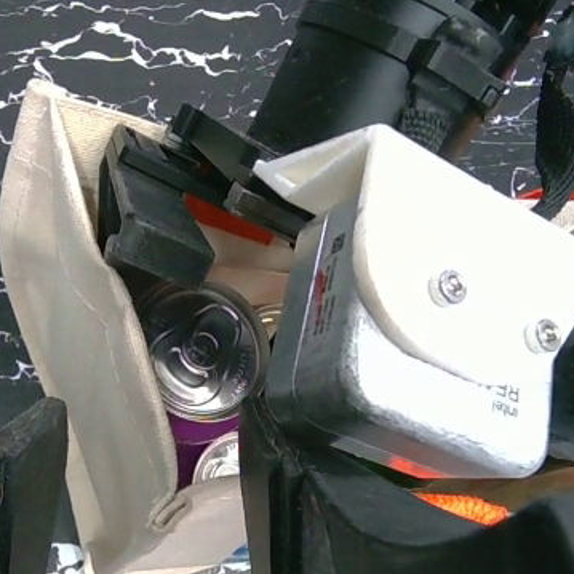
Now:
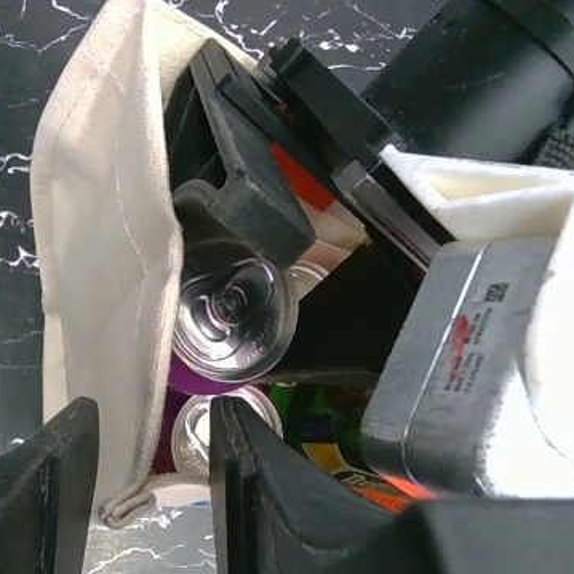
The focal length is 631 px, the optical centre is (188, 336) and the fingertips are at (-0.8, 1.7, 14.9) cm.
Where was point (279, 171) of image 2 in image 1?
[183, 212]
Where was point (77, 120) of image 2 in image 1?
[26, 216]
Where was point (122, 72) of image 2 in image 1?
[46, 162]
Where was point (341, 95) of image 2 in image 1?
[223, 135]
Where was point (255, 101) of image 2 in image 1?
[156, 162]
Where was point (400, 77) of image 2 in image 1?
[270, 107]
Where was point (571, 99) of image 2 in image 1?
[410, 82]
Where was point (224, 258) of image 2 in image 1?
[186, 310]
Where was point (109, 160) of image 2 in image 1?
[54, 240]
